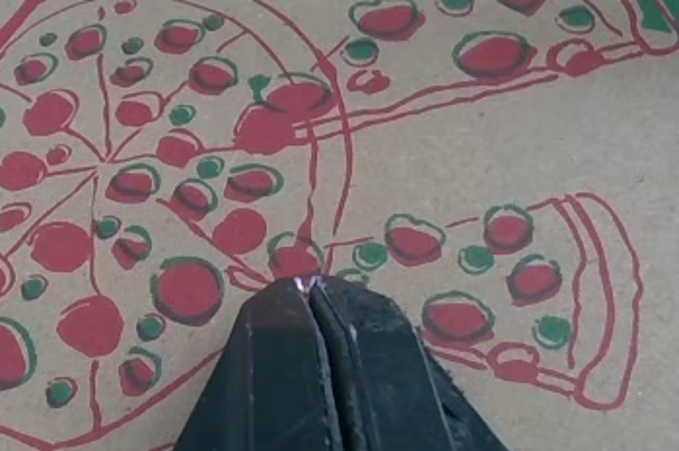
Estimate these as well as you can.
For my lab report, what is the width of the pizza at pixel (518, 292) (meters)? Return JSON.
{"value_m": 0.036}
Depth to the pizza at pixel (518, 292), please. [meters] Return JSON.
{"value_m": 0.102}
